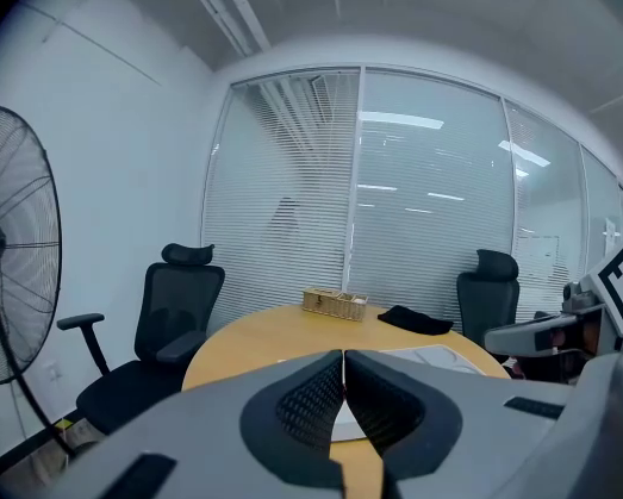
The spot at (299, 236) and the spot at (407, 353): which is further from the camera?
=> spot at (299, 236)
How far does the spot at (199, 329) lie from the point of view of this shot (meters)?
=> 0.785
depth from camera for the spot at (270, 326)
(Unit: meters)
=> 0.638
